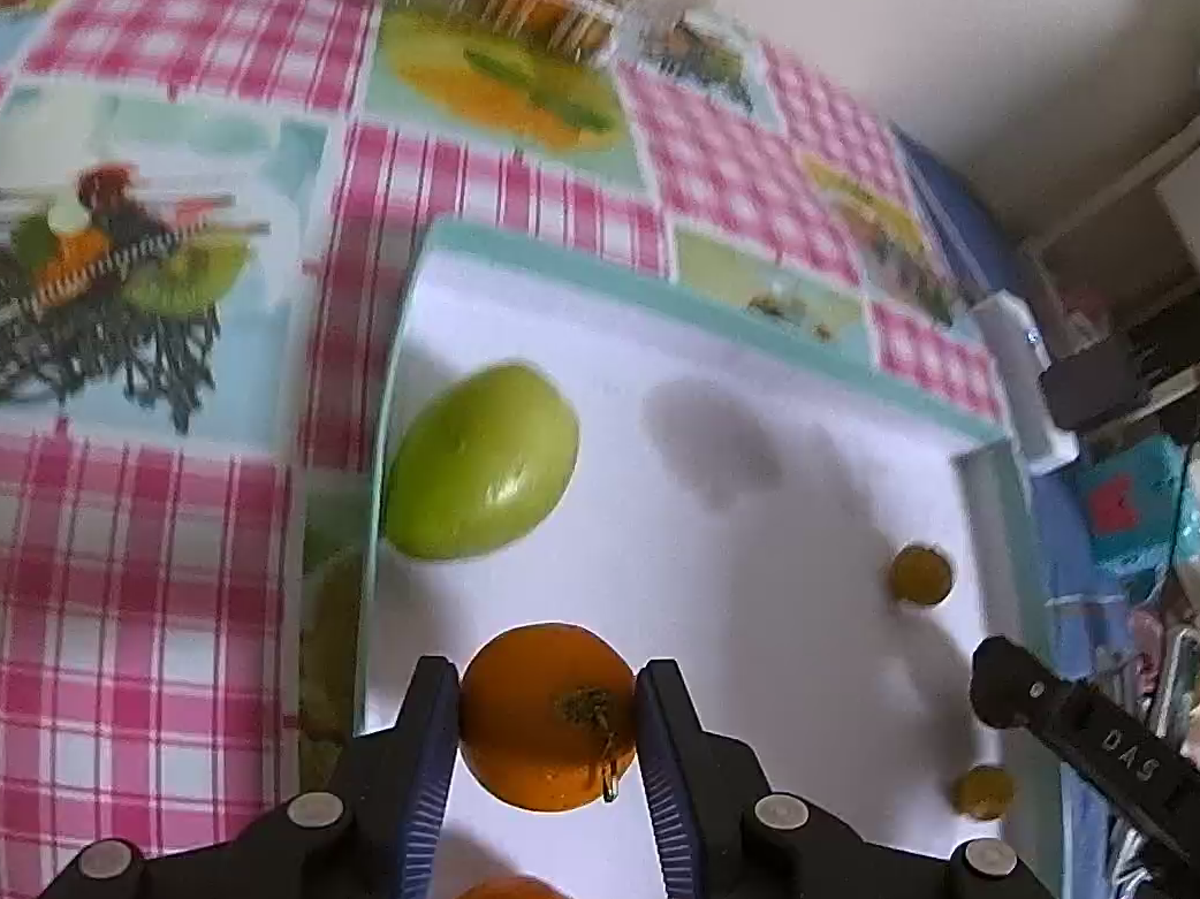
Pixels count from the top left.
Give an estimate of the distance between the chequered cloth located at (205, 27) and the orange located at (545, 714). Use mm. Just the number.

250

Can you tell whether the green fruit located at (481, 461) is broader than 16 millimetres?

yes

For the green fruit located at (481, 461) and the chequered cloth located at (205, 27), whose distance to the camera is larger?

chequered cloth

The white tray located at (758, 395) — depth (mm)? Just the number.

247

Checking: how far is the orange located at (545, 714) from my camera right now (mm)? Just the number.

110

